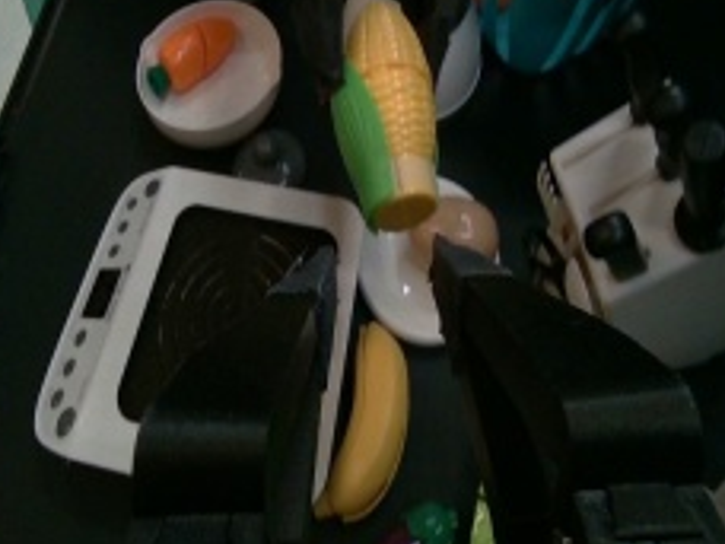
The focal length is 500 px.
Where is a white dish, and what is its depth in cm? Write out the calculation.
Pixel: (240, 93)
Opposite edges: (209, 1), (209, 147)
Size in pixels = 147 − 1 = 146 px
True size ≈ 10.9 cm
Depth = focal length × true size / size in pixels = 500 × 10.9 / 146 = 37.3 cm
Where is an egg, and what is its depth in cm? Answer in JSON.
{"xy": [465, 221], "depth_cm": 32.0}
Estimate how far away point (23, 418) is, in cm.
30.1
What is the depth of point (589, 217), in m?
0.237
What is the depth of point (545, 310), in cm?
9.7
